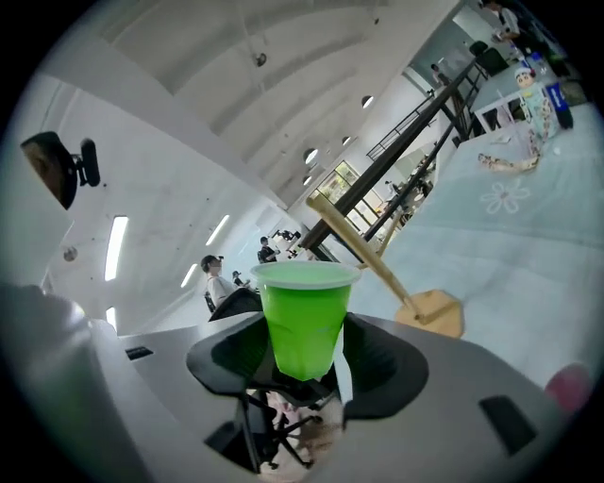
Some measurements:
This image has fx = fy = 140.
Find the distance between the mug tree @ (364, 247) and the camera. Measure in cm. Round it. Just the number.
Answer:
19
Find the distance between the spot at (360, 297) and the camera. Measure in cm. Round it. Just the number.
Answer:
48
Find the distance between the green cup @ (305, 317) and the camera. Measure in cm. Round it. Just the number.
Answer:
9
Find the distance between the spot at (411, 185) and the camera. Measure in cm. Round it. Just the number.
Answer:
71
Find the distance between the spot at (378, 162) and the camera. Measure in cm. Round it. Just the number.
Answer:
65
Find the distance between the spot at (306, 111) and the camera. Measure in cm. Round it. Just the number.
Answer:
352
